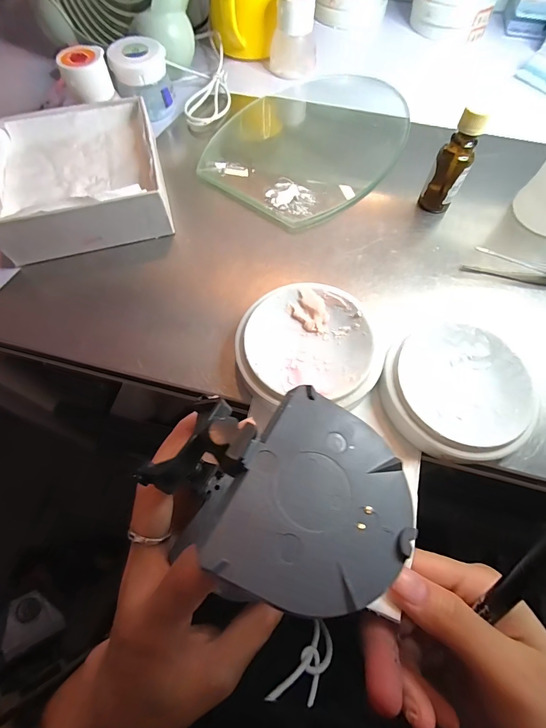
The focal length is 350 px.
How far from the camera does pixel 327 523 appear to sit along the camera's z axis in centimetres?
11.2

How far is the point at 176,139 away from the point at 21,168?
16.6 centimetres

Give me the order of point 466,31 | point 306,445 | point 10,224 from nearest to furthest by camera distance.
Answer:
1. point 306,445
2. point 10,224
3. point 466,31

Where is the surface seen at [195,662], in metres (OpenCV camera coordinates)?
(-0.032, 0.125, 0.147)

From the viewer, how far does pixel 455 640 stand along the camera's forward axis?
5.51 inches

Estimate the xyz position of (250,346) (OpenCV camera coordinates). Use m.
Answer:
(-0.014, -0.011, 0.220)

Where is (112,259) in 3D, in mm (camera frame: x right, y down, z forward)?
(-128, -83, 280)

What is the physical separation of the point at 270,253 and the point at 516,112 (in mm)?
333

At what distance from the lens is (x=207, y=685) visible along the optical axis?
0.483 feet

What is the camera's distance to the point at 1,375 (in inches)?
15.66

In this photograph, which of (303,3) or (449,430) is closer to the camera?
(449,430)

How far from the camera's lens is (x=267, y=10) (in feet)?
1.190

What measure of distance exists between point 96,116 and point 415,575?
1.316 ft

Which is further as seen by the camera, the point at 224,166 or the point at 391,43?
the point at 391,43

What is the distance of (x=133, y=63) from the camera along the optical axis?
1.027ft

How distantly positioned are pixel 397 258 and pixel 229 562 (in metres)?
0.251

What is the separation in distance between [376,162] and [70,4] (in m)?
0.351

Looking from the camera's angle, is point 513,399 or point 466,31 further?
point 466,31

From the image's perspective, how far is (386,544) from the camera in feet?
0.364

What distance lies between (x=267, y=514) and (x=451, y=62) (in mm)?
546

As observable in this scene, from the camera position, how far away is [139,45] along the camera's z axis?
322mm

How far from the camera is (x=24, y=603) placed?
201mm

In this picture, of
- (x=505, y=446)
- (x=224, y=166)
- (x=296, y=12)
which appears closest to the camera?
(x=505, y=446)
